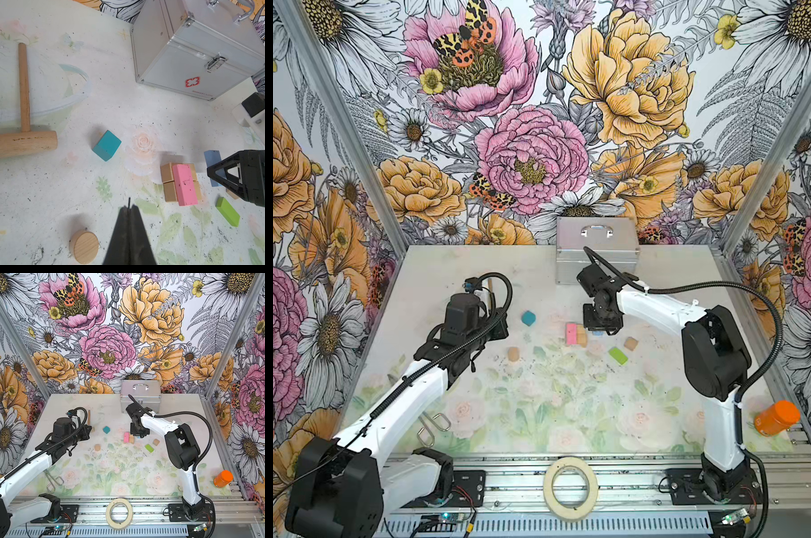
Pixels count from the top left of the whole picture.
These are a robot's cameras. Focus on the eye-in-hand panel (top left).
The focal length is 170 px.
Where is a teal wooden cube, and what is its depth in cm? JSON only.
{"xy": [106, 145], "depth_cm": 25.9}
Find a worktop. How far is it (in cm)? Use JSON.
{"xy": [51, 197], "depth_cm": 22.6}
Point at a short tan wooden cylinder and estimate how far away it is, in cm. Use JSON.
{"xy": [84, 247], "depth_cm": 19.7}
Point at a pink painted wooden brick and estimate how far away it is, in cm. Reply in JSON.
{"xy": [184, 184], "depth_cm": 27.8}
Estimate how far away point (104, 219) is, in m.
0.245
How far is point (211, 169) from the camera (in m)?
0.301
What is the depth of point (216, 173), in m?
0.304
